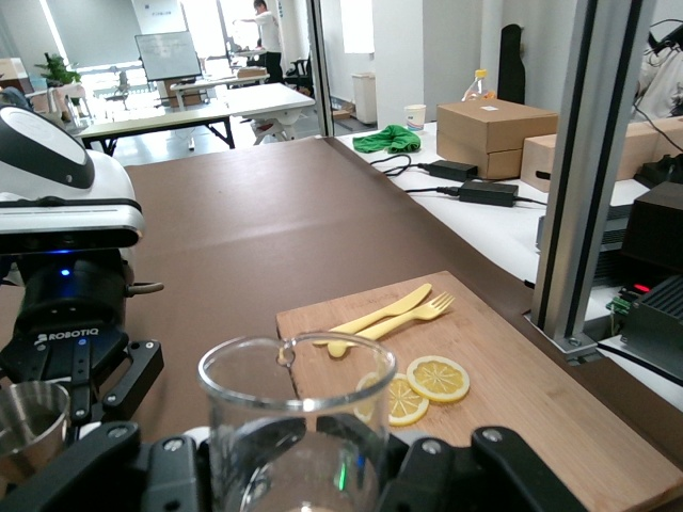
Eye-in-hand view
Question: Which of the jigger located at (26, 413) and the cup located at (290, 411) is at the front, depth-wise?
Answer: The cup

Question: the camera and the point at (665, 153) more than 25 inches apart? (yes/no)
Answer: Yes

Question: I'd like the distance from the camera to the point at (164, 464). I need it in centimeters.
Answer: 10.3 centimeters

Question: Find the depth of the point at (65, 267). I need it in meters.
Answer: 0.255 meters

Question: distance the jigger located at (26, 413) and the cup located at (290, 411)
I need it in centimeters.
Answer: 18.0 centimeters

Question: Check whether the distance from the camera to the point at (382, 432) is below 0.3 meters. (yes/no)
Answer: Yes

